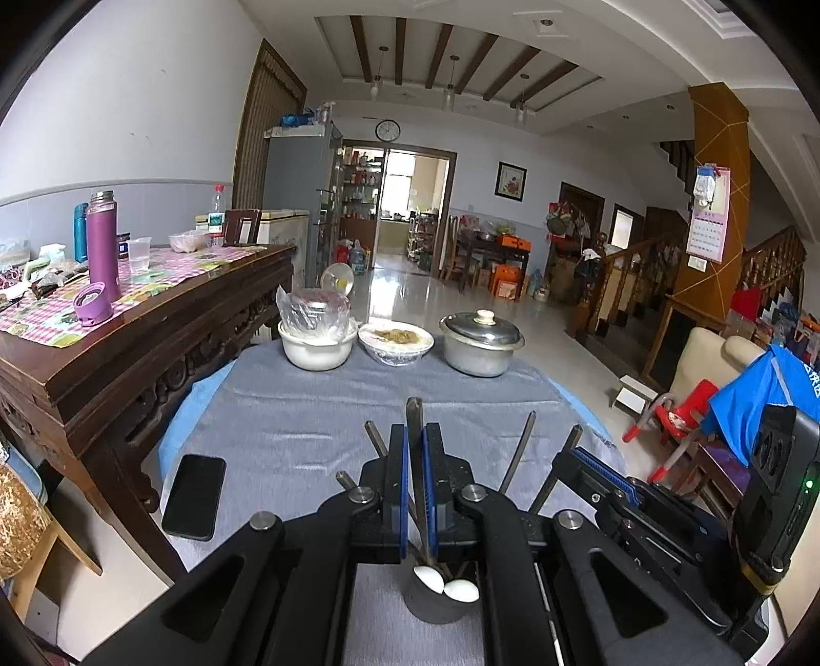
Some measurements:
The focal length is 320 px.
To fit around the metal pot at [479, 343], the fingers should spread 19.6 centimeters.
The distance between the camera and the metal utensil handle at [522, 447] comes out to 26.5 centimeters.
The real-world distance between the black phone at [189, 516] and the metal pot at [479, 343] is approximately 63.9 centimeters.
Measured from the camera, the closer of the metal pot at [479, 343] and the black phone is the black phone.
